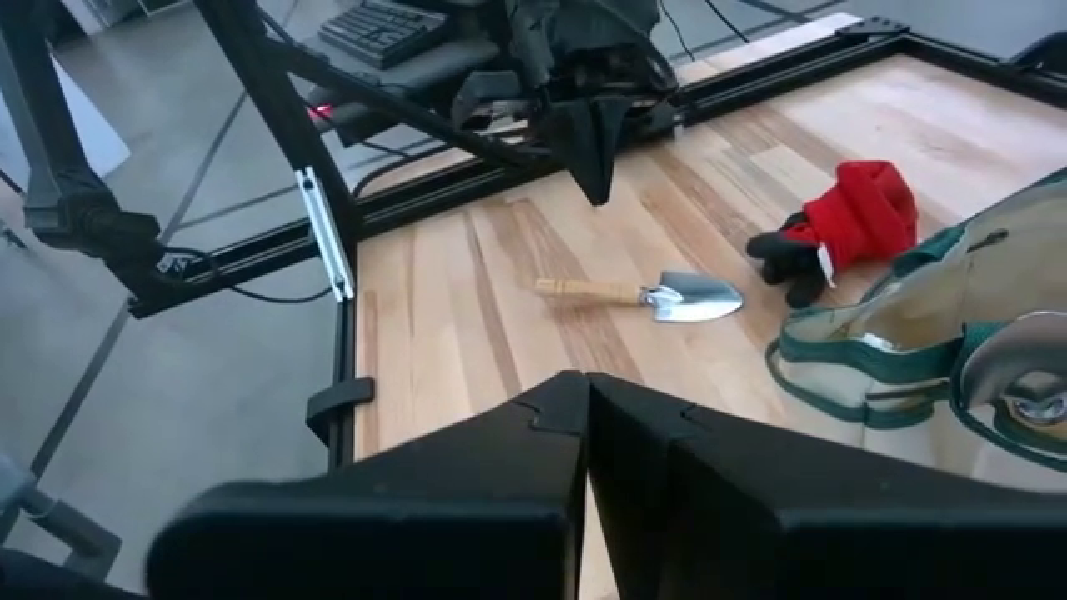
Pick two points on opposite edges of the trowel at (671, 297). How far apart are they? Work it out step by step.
Physical span ≈ 15.6 cm
Edge pixels: (559, 297), (741, 297)
Span in pixels = 741 − 559 = 182 px
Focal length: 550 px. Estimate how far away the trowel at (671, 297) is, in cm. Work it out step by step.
Depth = focal length × physical span ÷ span in pixels = 550 × 15.6 ÷ 182 = 47.1 cm
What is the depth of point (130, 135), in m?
4.316
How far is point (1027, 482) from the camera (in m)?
0.218
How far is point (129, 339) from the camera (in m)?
2.358
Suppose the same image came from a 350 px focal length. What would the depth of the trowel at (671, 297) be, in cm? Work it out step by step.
Depth = focal length × physical span ÷ span in pixels = 350 × 15.6 ÷ 182 = 30.0 cm
